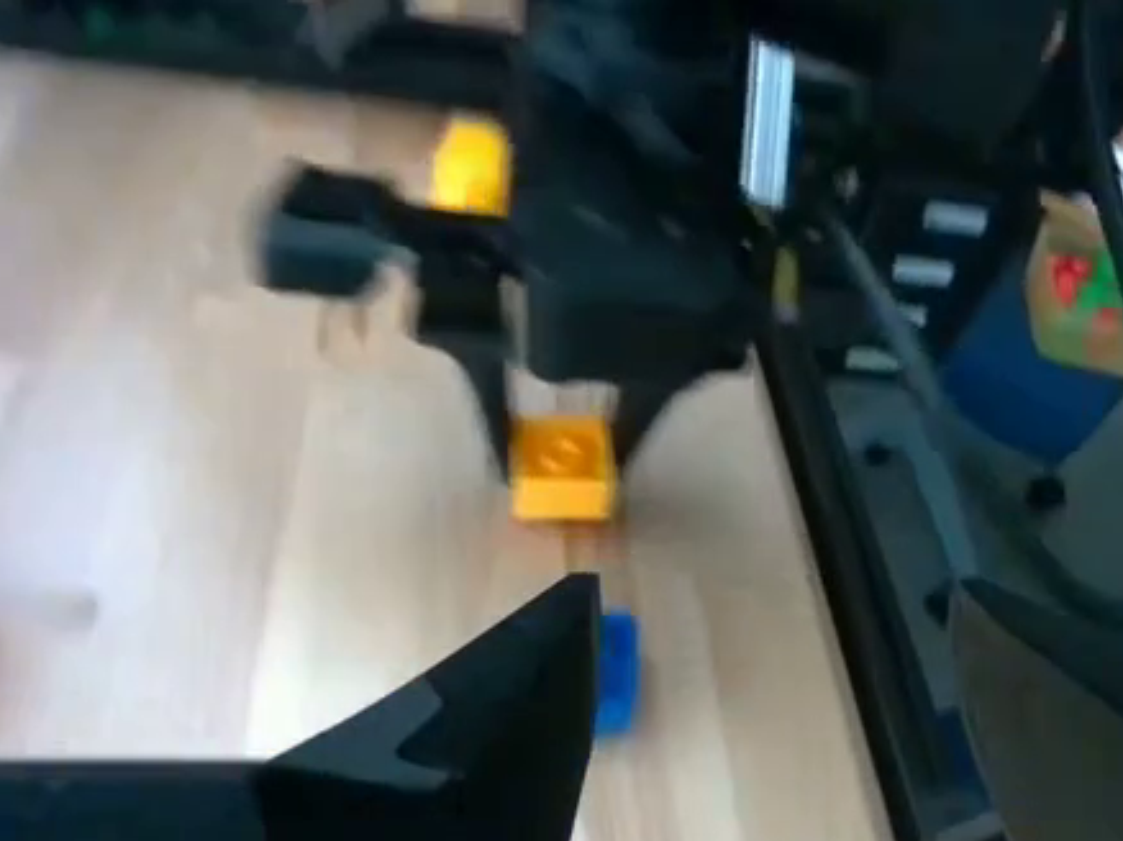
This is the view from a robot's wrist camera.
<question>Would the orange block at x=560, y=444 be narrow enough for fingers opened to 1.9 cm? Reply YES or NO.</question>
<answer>NO</answer>
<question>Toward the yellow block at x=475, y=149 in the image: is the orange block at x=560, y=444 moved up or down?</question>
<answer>up</answer>
